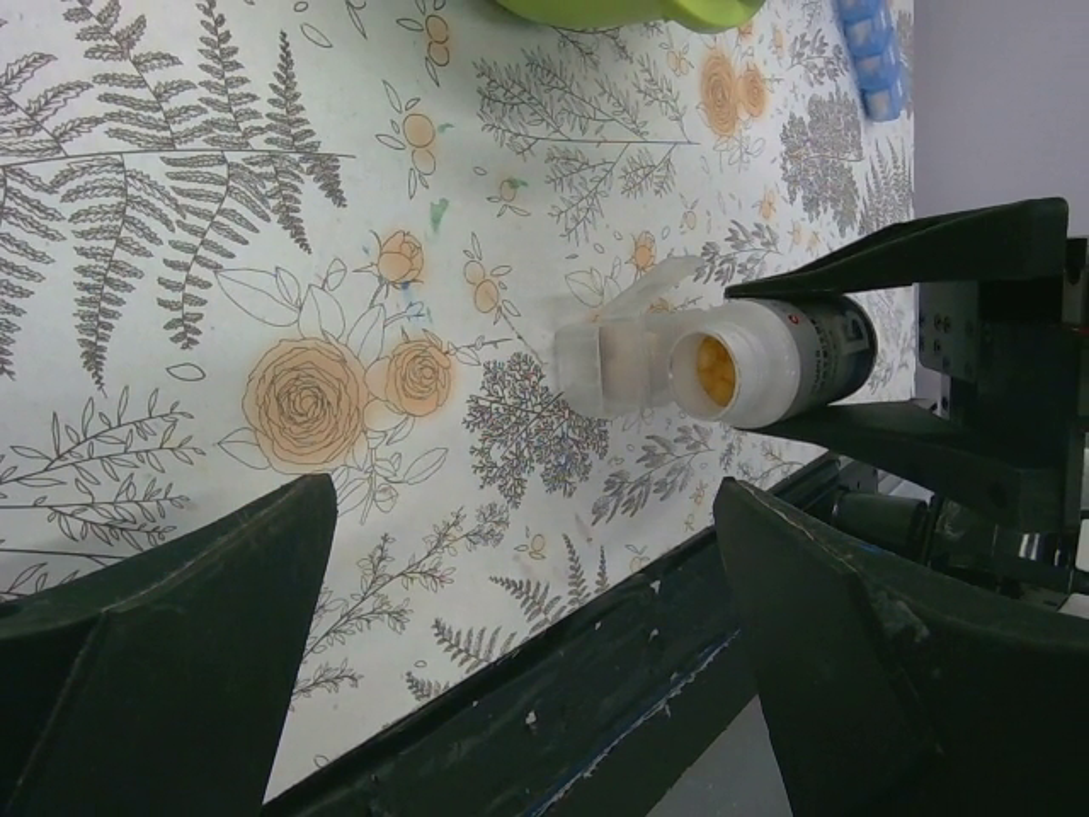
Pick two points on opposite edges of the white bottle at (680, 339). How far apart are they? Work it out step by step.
Real size ≈ 12.9 cm
Opposite edges: (560, 331), (874, 354)
Size in pixels = √((874 - 560)² + (354 - 331)²) = 315 px
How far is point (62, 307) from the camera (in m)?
0.153
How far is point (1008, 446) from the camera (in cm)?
21.5
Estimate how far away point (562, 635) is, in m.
0.295
